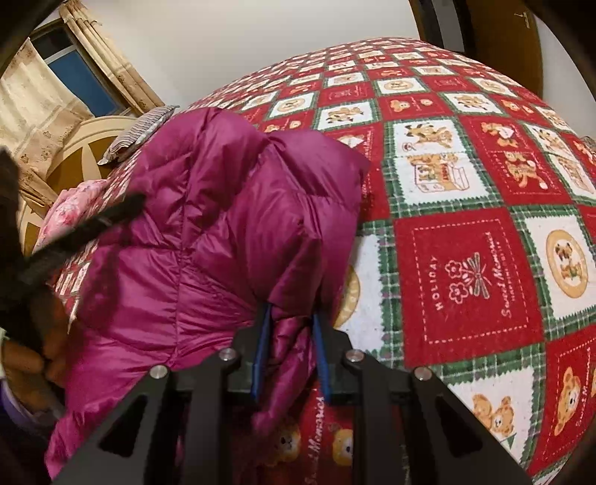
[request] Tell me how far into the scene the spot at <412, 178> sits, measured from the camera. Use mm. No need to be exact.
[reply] 151
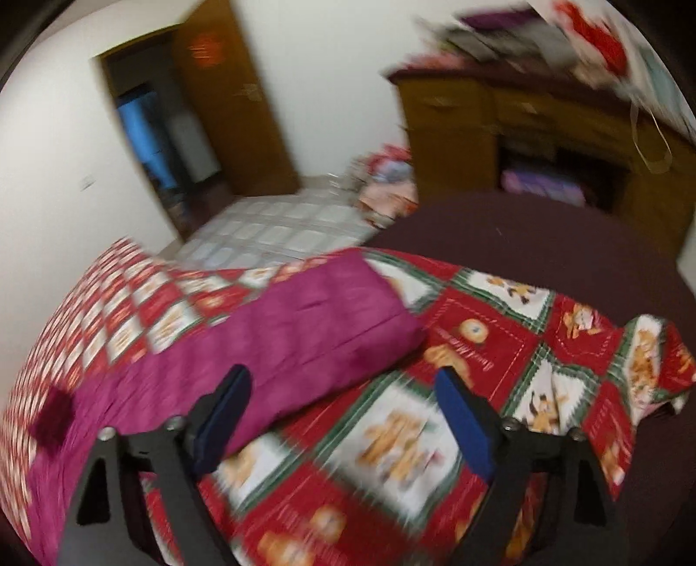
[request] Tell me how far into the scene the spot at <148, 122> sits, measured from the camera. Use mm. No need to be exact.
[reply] 2225
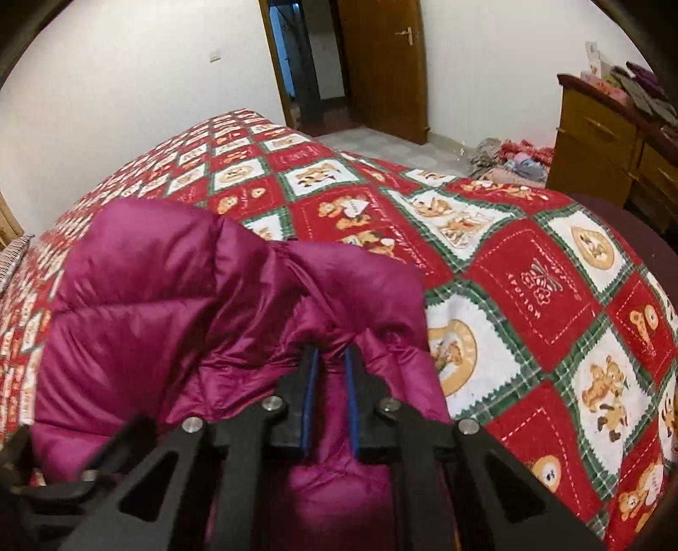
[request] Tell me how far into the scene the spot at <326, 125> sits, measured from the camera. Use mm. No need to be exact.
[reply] 2443
